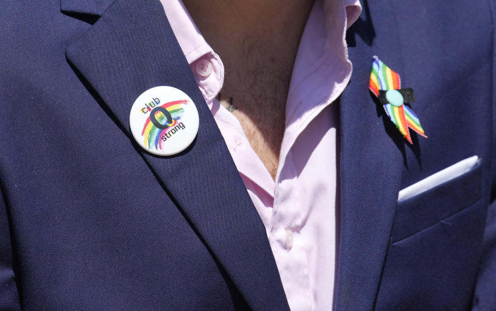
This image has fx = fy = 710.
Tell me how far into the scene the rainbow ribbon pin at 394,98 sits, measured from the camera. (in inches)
The rainbow ribbon pin at 394,98 sits about 21.9 in away.
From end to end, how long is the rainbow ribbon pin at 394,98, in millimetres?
I make the rainbow ribbon pin at 394,98 about 76 mm.
